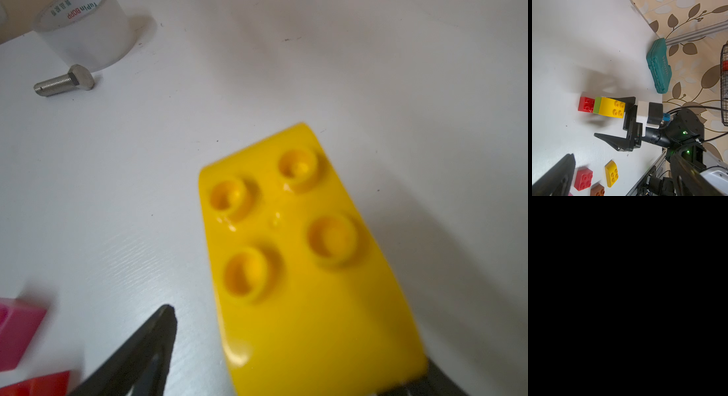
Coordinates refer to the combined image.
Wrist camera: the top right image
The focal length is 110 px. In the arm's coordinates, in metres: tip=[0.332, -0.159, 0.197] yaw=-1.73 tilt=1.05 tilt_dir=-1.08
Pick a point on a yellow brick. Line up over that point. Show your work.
Yellow brick: pixel (612, 109)
Where the gripper would land: (542, 132)
Error right in the picture ≈ 0.086 m
Error up in the picture ≈ 0.039 m
Picture right, in the arm's axes = (cos(yaw), sin(yaw)) = (cos(-1.73), sin(-1.73)) = (-0.159, -0.987)
Picture up, in the arm's axes = (-sin(yaw), cos(yaw)) = (0.987, -0.159)
Move = error right · picture right + error up · picture up = 0.086 · (-0.159, -0.987) + 0.039 · (0.987, -0.159) = (0.025, -0.091) m
Target = tip + move = (0.332, -0.159) + (0.025, -0.091) = (0.357, -0.250) m
Length of the move = √(0.025² + (-0.091)²) = 0.094 m
Lined up already (within 0.02 m)? 0.094 ≥ 0.02, so no
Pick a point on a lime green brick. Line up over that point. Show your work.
Lime green brick: pixel (597, 104)
Where the gripper would land: (542, 132)
Error right in the picture ≈ 0.073 m
Error up in the picture ≈ 0.047 m
Picture right, in the arm's axes = (cos(yaw), sin(yaw)) = (cos(-1.73), sin(-1.73)) = (-0.159, -0.987)
Picture up, in the arm's axes = (-sin(yaw), cos(yaw)) = (0.987, -0.159)
Move = error right · picture right + error up · picture up = 0.073 · (-0.159, -0.987) + 0.047 · (0.987, -0.159) = (0.035, -0.080) m
Target = tip + move = (0.332, -0.159) + (0.035, -0.080) = (0.367, -0.239) m
Length of the move = √(0.035² + (-0.080)²) = 0.087 m
Lined up already (within 0.02 m)? 0.087 ≥ 0.02, so no
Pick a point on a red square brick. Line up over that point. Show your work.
Red square brick: pixel (586, 104)
Where the gripper would land: (542, 132)
Error right in the picture ≈ 0.078 m
Error up in the picture ≈ 0.050 m
Picture right, in the arm's axes = (cos(yaw), sin(yaw)) = (cos(-1.73), sin(-1.73)) = (-0.159, -0.987)
Picture up, in the arm's axes = (-sin(yaw), cos(yaw)) = (0.987, -0.159)
Move = error right · picture right + error up · picture up = 0.078 · (-0.159, -0.987) + 0.050 · (0.987, -0.159) = (0.037, -0.085) m
Target = tip + move = (0.332, -0.159) + (0.037, -0.085) = (0.369, -0.244) m
Length of the move = √(0.037² + (-0.085)²) = 0.093 m
Lined up already (within 0.02 m)? 0.093 ≥ 0.02, so no
